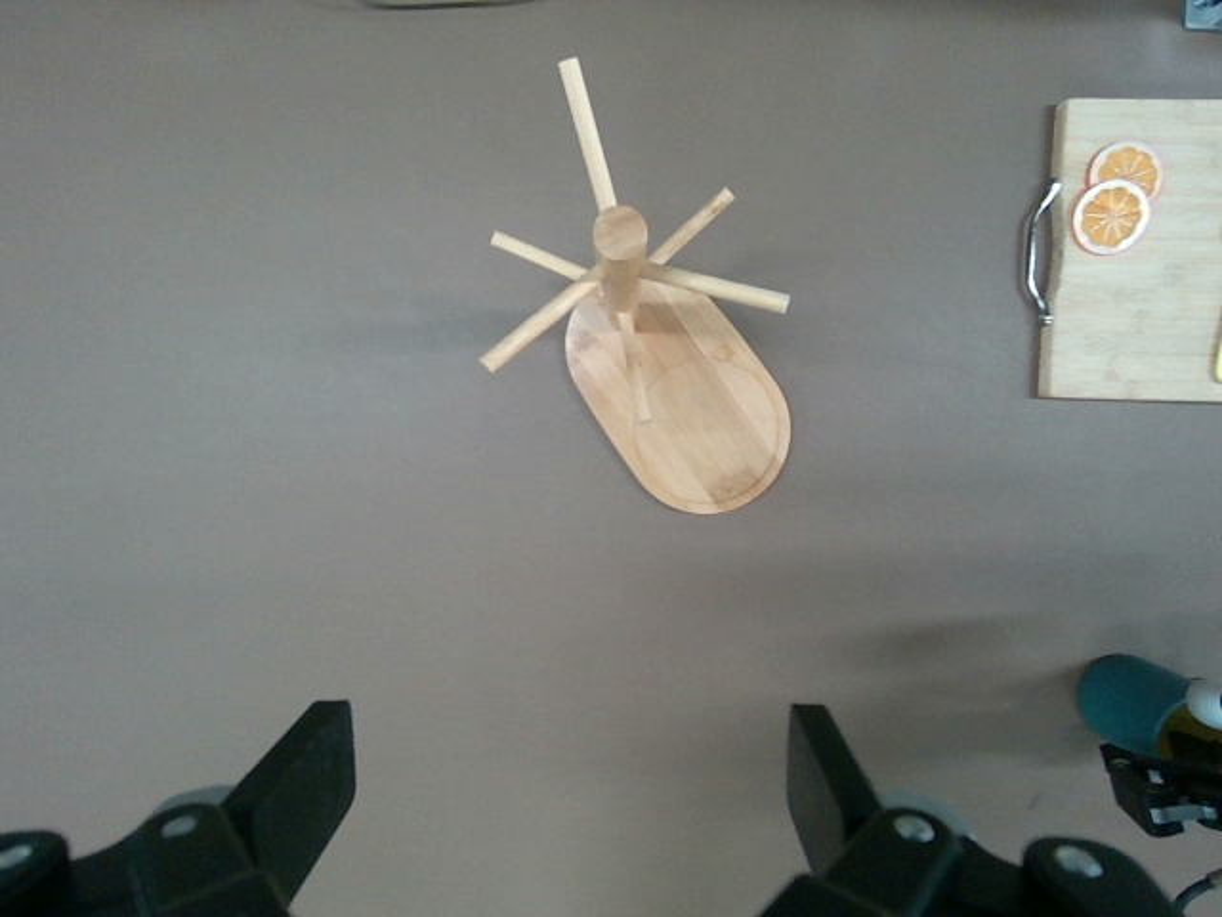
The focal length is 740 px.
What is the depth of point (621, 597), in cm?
63.0
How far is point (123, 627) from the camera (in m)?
0.631
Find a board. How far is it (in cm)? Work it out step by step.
Position in the image: (1131, 335)
Endpoints: (1129, 100), (1129, 400)
Size in the image = 400 - 100 = 300 px
Physical size ~ 23.9 cm
Distance = focal length * physical size / size in the image = 740 * 23.9 / 300 = 59.0 cm
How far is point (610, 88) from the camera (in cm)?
60.1
